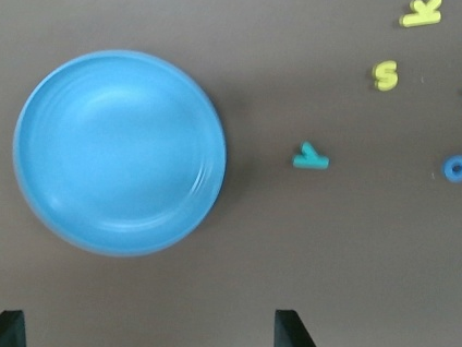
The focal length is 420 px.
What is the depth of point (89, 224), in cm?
42.7
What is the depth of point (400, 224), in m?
0.438
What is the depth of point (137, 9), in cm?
38.0
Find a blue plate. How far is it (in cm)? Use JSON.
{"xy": [120, 139], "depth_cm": 40.9}
